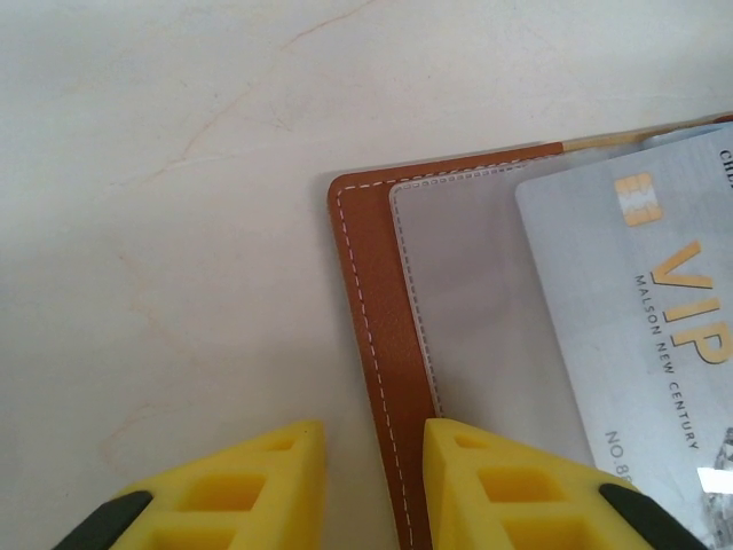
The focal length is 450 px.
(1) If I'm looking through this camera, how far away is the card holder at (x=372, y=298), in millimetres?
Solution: Roughly 100 millimetres.
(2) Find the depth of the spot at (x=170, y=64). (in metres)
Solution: Depth: 0.105 metres.
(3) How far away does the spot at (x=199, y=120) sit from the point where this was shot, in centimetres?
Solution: About 10.3 centimetres.
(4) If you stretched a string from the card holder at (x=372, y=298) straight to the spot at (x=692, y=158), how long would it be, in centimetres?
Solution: roughly 8.8 centimetres
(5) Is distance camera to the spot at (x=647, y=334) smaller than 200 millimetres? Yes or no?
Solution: Yes.
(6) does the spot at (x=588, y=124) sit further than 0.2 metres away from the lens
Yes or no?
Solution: No.
